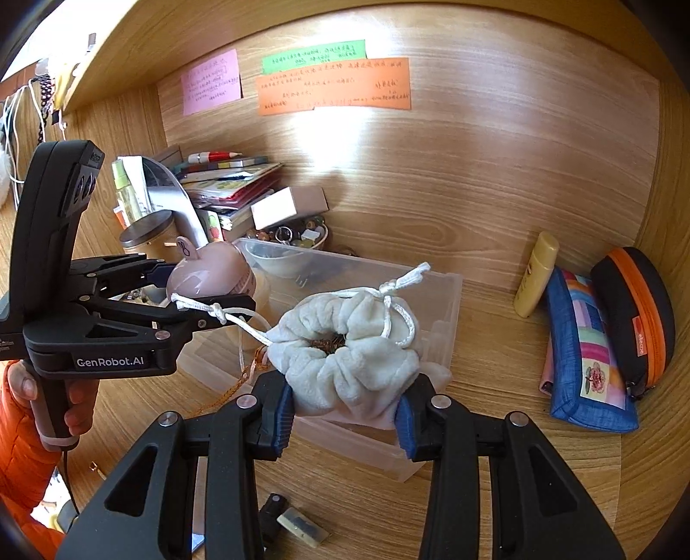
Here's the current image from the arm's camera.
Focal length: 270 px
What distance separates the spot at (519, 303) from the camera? 26.8 cm
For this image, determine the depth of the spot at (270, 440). 6.4 cm
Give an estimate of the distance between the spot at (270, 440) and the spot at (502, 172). 30.8 cm
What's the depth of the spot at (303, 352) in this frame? 8.7 cm
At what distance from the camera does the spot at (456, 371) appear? 22.9 cm
